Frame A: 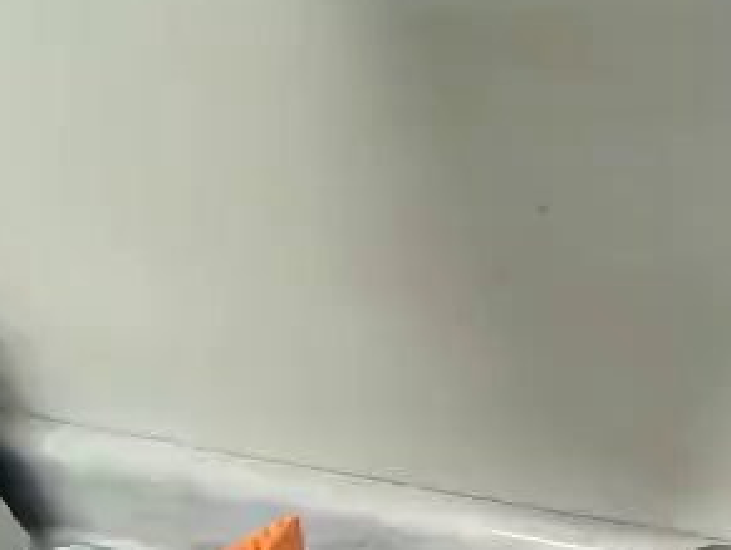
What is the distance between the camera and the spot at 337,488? 41.8 cm
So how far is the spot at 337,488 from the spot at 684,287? 27.2 cm
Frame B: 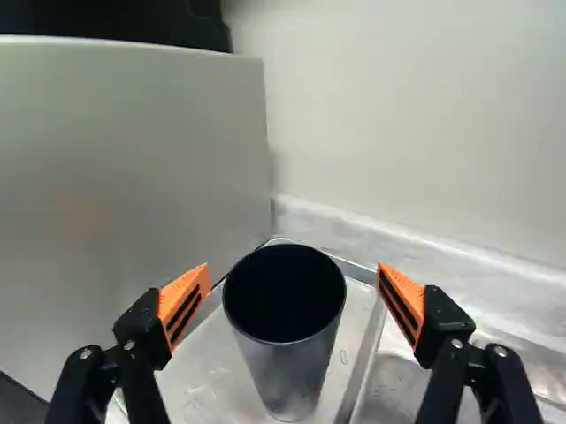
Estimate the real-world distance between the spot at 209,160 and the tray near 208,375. 25.5 cm
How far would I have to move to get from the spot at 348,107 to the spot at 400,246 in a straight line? 23.2 cm
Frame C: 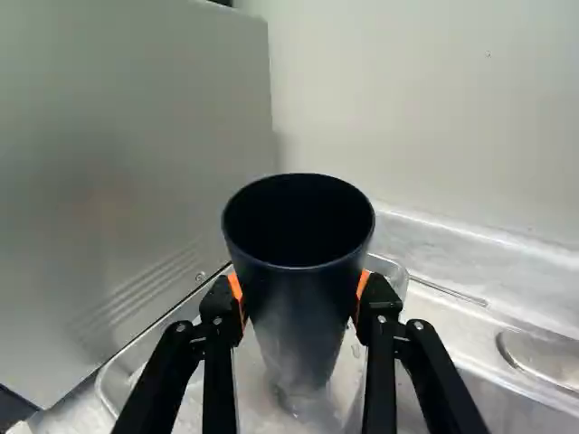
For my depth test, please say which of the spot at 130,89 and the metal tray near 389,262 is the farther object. the metal tray near 389,262
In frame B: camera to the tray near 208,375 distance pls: 24.7 cm
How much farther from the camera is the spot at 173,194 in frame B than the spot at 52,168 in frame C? 8.5 cm
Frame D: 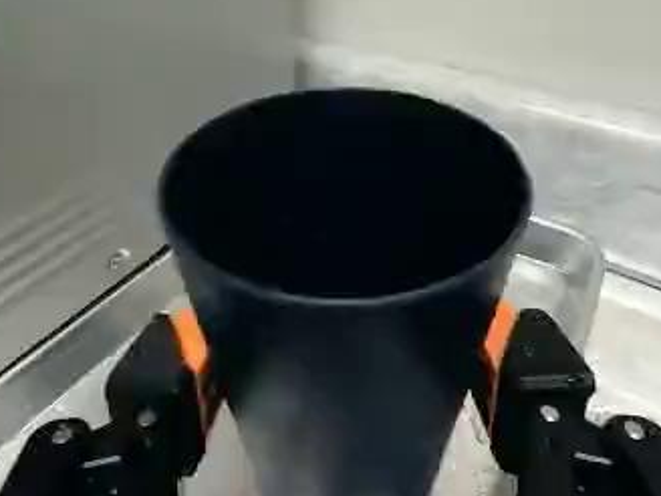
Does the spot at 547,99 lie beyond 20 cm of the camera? yes
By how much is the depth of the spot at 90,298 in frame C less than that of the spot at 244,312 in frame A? 21.4 cm
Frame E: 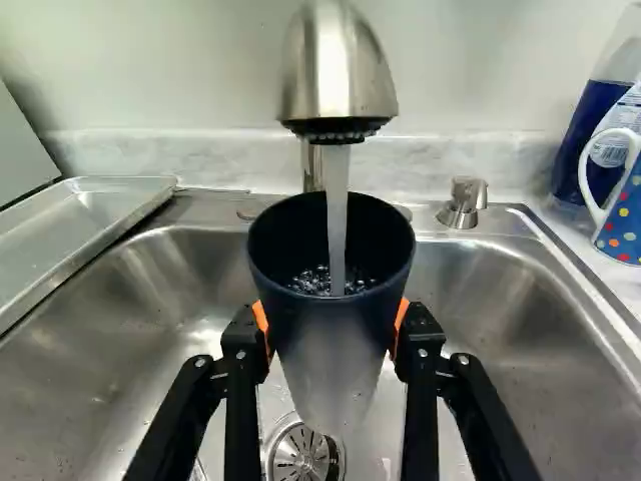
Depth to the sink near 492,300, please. 31.5 cm
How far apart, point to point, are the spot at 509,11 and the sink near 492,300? 36.0 cm
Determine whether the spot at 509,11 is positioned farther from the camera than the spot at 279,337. yes
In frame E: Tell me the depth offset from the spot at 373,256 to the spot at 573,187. 16.7 cm
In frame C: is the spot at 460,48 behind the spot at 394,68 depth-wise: no
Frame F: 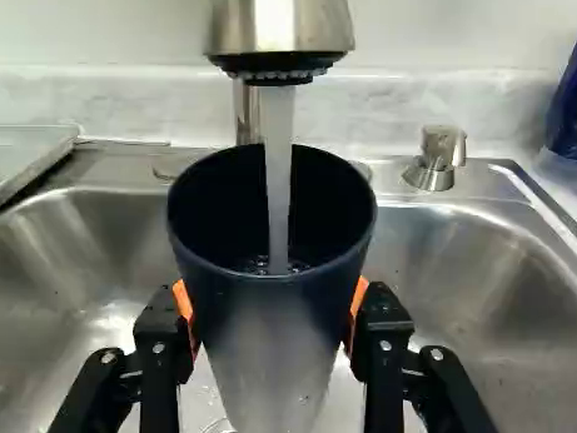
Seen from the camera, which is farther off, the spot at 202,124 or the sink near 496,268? the spot at 202,124
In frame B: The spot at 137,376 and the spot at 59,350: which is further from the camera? the spot at 59,350
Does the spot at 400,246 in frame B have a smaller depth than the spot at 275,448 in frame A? yes
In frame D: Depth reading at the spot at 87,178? 23.4 cm
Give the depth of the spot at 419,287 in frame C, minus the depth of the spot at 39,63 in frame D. 13.3 cm
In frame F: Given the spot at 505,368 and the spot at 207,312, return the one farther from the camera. the spot at 505,368
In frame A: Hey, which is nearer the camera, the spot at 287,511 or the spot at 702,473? the spot at 702,473
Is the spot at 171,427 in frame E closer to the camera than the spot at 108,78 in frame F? yes
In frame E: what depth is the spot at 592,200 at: 27.9 cm
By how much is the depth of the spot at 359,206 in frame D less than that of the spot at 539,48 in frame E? 13.9 cm
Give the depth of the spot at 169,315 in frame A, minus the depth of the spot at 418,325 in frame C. 30.3 cm
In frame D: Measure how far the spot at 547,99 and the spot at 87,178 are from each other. 28.4 cm
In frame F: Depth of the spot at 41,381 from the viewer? 33.0 cm
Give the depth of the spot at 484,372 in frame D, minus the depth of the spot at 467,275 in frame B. -17.2 cm
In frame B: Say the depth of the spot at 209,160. 24.9 cm
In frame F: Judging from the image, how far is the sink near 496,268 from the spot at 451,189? 9.0 cm
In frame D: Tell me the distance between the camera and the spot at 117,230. 26.3 cm
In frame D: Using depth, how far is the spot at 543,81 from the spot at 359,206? 23.4 cm
